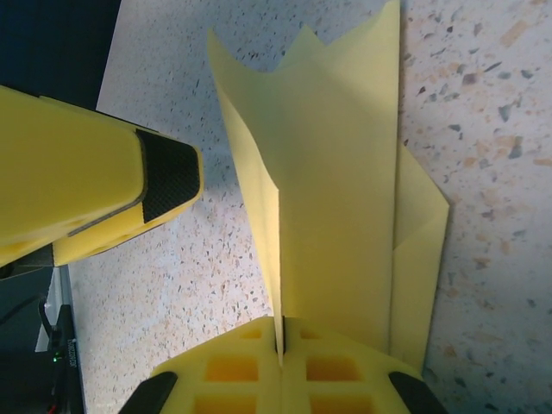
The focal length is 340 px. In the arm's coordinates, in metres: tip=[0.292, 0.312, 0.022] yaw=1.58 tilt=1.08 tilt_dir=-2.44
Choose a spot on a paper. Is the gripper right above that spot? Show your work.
Paper: pixel (311, 125)
Spot straight below the gripper: (321, 333)
Gap right in the picture ~ 0.007 m (measured in the arm's xy plane; from this camera angle, the point appears left of the landing spot)
Gap up in the picture ~ 0.065 m
Picture right, in the arm's axes = (cos(yaw), sin(yaw)) = (cos(1.58), sin(1.58)) = (-0.009, 1.000)
Picture up, in the arm's axes = (-sin(yaw), cos(yaw)) = (-1.000, -0.009)
Move = gap right * picture right + gap up * picture up = 0.007 * (-0.009, 1.000) + 0.065 * (-1.000, -0.009) = (-0.065, 0.006) m
Target = tip + move = (0.292, 0.312) + (-0.065, 0.006) = (0.227, 0.318) m
Length of the move = sqrt((-0.065)**2 + 0.006**2) = 0.065 m
Lined up (within 0.02 m)? 0.065 >= 0.02, so no
